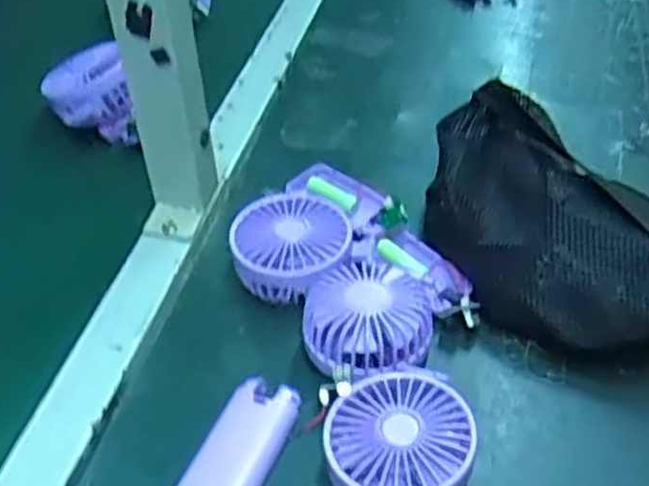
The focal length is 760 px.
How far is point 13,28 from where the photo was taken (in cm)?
105.4

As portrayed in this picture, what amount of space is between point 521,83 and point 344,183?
280 millimetres

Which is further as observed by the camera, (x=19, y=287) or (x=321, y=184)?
(x=19, y=287)

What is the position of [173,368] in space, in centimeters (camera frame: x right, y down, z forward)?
(-10.3, 8.7, 54.0)

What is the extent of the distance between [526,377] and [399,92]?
38.0 cm

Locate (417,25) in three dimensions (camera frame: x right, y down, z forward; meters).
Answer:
(0.111, -0.257, 0.915)

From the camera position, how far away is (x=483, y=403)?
1.596 feet

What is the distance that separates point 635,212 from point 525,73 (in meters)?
0.348

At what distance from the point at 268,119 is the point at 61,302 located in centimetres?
58.4

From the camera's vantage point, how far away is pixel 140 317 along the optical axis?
563mm

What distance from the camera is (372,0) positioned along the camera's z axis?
95.9 cm

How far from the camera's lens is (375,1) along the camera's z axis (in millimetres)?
951

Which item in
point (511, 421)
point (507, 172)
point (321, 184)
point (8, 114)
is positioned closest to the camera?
point (511, 421)

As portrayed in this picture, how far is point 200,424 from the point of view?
0.509m

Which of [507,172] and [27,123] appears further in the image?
[27,123]

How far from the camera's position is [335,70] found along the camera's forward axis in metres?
0.816

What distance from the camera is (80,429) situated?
1.608 feet

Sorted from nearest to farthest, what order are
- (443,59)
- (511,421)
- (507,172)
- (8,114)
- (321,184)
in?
(511,421)
(507,172)
(321,184)
(443,59)
(8,114)

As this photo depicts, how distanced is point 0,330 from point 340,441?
88.0 centimetres

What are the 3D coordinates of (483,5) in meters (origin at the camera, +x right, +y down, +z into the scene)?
(0.194, -0.289, 0.934)

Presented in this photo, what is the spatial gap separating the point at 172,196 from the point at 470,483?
0.339 m

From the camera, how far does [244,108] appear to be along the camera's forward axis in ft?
2.429
